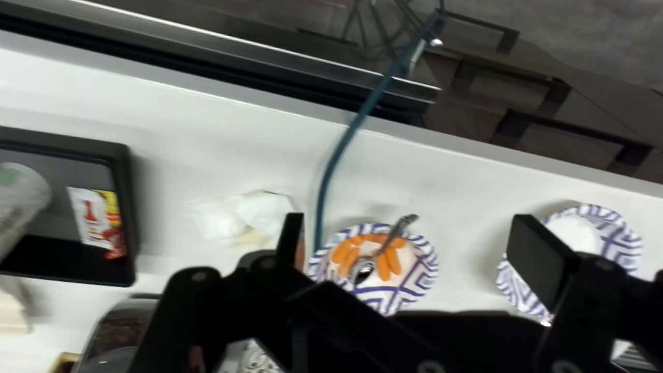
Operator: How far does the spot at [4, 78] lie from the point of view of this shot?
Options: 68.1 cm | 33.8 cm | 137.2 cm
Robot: 33.8 cm
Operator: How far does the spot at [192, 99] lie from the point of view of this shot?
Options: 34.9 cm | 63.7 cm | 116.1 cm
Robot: 34.9 cm
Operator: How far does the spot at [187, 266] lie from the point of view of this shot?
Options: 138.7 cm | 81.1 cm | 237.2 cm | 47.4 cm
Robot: 47.4 cm
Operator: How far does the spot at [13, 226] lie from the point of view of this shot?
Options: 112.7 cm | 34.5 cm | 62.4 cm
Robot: 34.5 cm
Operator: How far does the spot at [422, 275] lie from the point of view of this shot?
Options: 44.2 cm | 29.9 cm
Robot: 44.2 cm
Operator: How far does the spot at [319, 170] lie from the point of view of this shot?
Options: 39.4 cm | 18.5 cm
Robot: 39.4 cm
